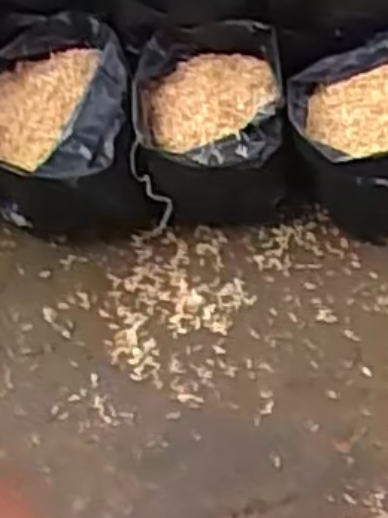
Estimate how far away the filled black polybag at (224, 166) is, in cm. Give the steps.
Edges: (212, 22), (212, 226)
Physical size ≈ 19.2 cm
Apparent size = 226 - 22 = 204 px
Focal length ≈ 930 px
Depth = focal length × physical size / apparent size = 930 × 19.2 / 204 = 87.5 cm
